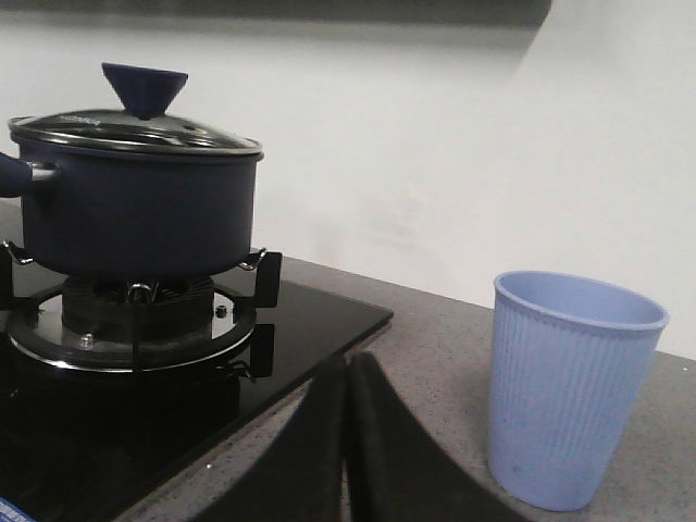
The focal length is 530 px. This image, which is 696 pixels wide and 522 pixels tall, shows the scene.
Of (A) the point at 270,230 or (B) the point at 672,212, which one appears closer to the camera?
(B) the point at 672,212

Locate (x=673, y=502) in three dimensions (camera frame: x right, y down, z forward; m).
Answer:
(0.172, 0.136, 0.287)

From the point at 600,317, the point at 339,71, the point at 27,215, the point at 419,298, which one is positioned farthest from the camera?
the point at 339,71

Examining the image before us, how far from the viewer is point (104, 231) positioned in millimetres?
329

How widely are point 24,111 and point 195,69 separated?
359 millimetres

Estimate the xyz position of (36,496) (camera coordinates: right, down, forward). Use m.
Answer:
(-0.140, 0.110, 0.238)

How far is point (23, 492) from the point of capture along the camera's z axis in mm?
240

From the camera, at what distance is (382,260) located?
62.2cm

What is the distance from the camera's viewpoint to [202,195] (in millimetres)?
349

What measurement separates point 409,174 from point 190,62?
1.109 feet

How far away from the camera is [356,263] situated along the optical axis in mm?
638

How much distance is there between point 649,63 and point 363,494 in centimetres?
52.7

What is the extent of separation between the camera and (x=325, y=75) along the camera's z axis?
0.621 m

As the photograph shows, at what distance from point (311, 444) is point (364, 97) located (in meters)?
0.567

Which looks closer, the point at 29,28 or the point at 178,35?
the point at 178,35

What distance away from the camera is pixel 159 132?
0.348m

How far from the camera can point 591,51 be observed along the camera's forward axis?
50.0 centimetres

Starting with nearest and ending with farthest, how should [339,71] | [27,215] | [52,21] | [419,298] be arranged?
[27,215] < [419,298] < [339,71] < [52,21]

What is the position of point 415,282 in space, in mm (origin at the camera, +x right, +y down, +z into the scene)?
(73, 37, 607)

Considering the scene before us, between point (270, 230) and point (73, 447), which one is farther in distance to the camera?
point (270, 230)

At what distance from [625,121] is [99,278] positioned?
0.461 m

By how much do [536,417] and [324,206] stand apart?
42.9 centimetres

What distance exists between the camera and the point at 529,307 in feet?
0.813
